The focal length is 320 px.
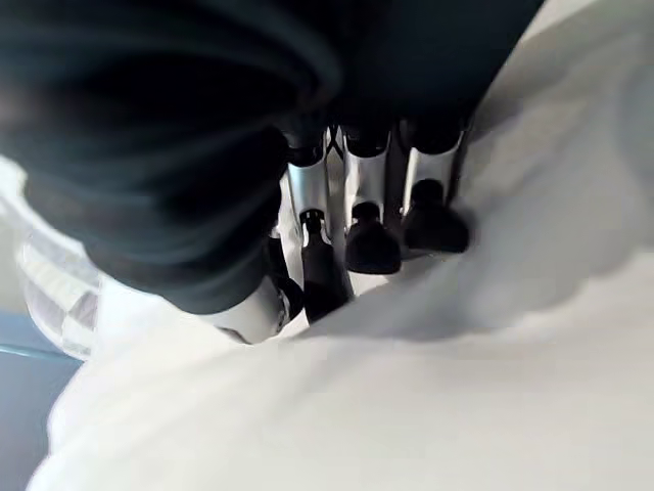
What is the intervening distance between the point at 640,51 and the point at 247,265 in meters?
0.16

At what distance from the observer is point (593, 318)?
9.7 cm

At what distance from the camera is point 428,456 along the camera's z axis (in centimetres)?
9.6

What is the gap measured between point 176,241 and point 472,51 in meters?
0.09

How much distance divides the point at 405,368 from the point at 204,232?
3.41 inches

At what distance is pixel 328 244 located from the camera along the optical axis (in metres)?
0.14

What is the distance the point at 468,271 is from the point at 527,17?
76 mm

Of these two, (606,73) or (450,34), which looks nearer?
(450,34)

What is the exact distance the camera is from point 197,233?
0.221 ft

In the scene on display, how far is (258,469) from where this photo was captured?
0.12 meters

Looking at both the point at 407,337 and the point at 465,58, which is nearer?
the point at 465,58

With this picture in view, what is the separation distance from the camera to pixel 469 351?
0.11 m

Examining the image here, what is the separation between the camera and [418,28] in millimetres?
76

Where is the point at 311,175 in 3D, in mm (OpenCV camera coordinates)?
(0, -32, 121)

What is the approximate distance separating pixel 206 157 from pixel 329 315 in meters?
0.10

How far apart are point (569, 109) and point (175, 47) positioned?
0.14m

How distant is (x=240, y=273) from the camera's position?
0.09 m

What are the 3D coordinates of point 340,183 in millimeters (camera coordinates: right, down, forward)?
(13, -33, 138)

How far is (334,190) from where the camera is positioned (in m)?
0.14

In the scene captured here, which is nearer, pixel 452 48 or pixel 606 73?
pixel 452 48

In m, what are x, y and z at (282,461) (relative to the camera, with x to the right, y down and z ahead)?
(-0.010, 0.072, 0.115)
